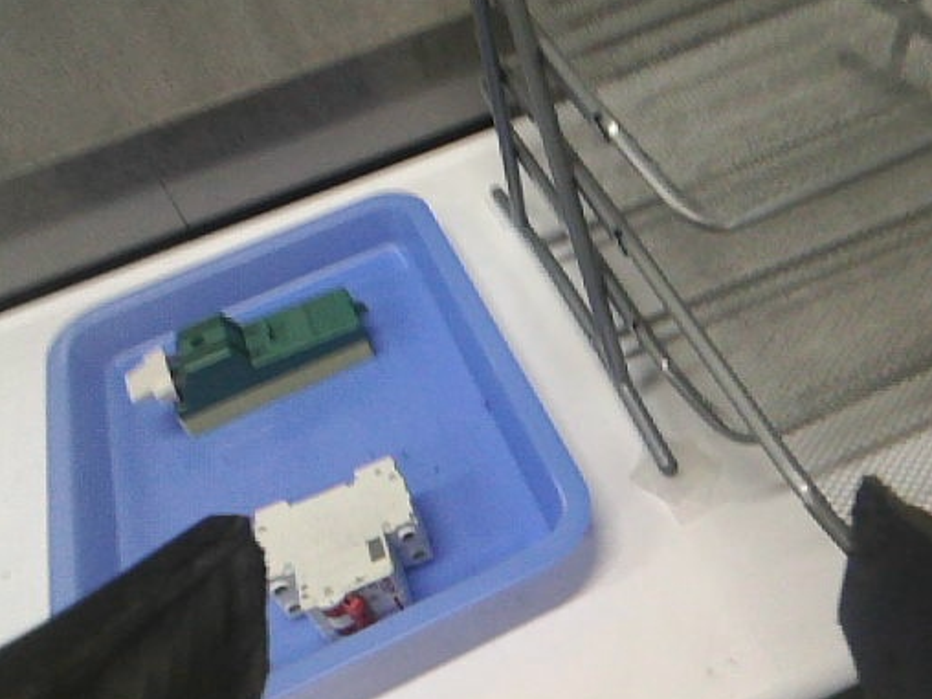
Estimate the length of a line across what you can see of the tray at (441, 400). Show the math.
Physical size ≈ 26.3 cm
Edge pixels: (51, 605), (508, 346)
Size in pixels = √((508 − 51)² + (605 − 346)²) = 525 px
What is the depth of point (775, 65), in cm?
42.5
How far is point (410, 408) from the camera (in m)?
0.526
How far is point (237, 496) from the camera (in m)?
0.506
